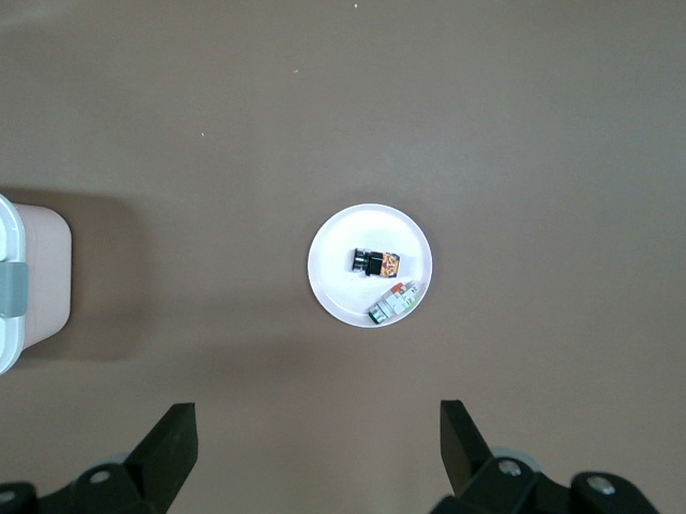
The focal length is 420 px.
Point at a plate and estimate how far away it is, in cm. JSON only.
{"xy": [375, 227], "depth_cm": 62.5}
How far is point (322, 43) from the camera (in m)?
0.61
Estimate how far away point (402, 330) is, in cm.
64.2
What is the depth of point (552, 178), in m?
0.62
